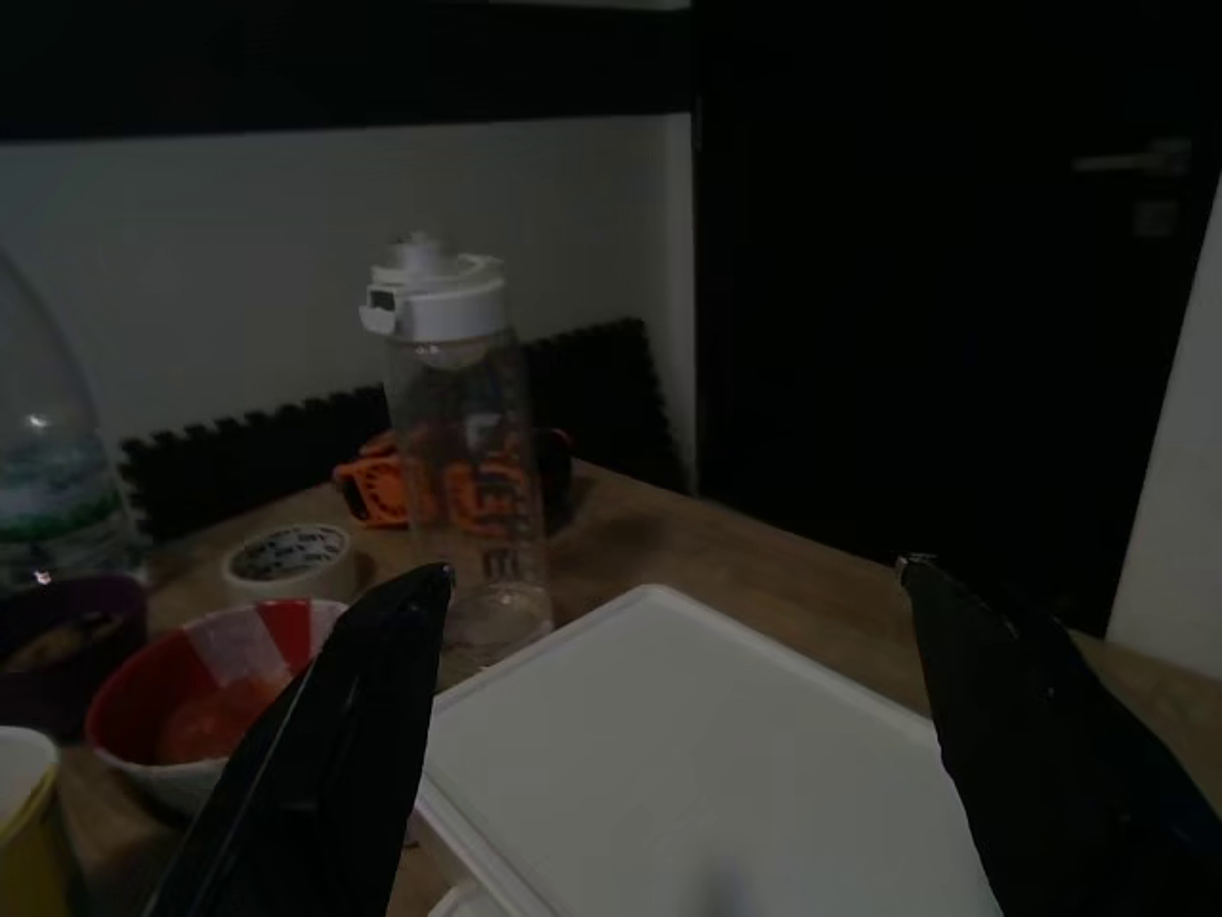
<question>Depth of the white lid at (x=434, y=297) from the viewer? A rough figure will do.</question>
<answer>Around 38 centimeters.</answer>
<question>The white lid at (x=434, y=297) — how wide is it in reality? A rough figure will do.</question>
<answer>Around 7 centimeters.</answer>
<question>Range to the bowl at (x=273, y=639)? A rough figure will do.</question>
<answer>Around 44 centimeters.</answer>
